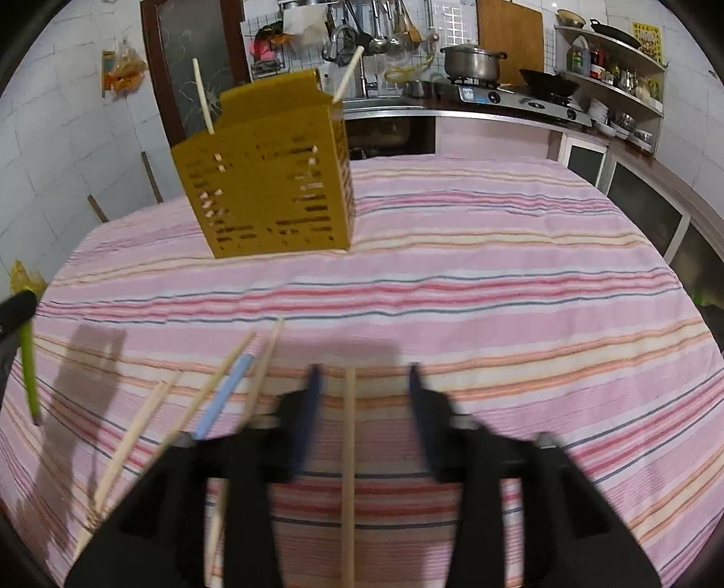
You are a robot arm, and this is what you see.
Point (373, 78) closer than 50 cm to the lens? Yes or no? no
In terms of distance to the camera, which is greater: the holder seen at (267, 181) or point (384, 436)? holder seen at (267, 181)
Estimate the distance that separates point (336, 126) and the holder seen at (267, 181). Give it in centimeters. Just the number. 7.2
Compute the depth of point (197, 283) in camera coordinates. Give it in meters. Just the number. 0.239
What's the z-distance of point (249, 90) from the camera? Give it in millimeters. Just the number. 206
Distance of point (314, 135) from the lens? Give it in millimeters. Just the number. 180
